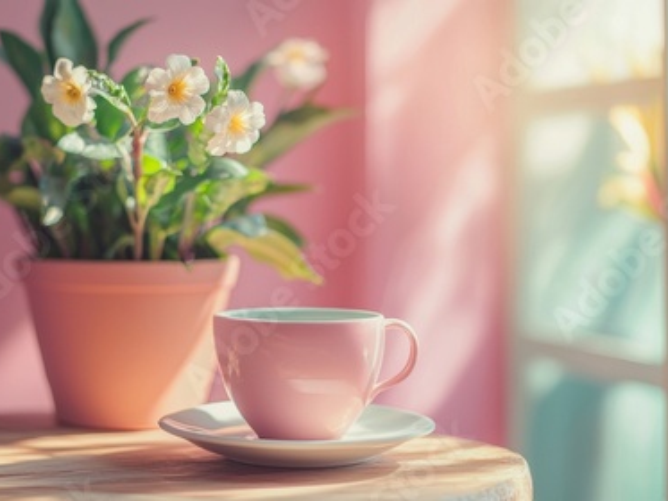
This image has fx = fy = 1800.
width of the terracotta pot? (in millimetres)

Best guess: 113 mm.

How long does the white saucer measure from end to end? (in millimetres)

My estimate is 145 mm.

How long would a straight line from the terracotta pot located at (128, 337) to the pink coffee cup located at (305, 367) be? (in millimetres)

Around 168 mm.

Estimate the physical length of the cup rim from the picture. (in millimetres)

My estimate is 92 mm.

